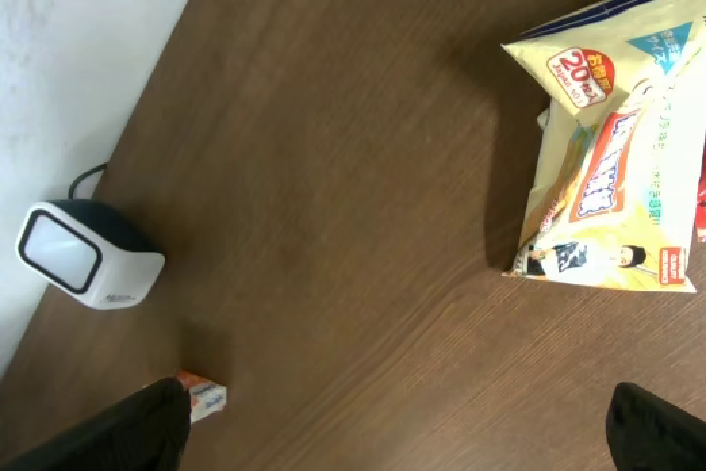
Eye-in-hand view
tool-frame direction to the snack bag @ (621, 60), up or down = Up.
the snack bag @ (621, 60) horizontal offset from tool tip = Right: 12.3 centimetres.
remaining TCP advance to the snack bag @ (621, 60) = 19.0 centimetres.
